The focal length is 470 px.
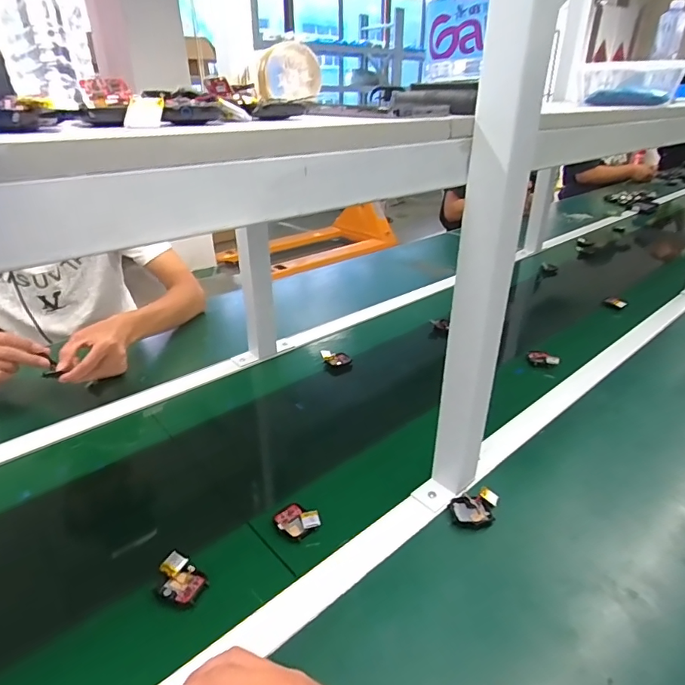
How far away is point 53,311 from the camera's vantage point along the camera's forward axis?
92.5cm

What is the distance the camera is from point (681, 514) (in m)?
0.530

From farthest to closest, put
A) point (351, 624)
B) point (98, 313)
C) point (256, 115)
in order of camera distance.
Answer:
point (98, 313), point (351, 624), point (256, 115)

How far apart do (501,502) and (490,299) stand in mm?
250

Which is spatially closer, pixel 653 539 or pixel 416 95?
pixel 416 95

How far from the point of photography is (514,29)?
1.148ft

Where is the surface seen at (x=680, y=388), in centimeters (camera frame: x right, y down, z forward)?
(53.4, 7.3, 73.5)

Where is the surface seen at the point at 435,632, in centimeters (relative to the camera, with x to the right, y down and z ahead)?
(8.8, 27.4, 44.0)

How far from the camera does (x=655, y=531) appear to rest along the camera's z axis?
0.514m

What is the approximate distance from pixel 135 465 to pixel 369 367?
0.600 metres

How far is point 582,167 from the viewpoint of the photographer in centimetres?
200.3

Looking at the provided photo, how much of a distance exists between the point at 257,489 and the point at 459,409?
736 mm

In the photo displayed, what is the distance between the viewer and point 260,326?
2.670 feet

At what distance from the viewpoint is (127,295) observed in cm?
109.2

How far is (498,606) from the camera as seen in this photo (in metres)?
0.450

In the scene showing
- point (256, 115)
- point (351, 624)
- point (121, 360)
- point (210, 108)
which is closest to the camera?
point (210, 108)

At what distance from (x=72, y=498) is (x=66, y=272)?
0.458 meters

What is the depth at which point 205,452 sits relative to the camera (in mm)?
1105

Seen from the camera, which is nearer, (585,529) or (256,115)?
(256,115)

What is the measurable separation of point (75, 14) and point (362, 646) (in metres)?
0.626

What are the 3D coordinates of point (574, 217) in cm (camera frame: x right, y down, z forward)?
(77.5, -41.7, 155.6)

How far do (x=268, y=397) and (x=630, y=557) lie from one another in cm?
60.6

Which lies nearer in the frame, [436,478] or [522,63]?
[522,63]
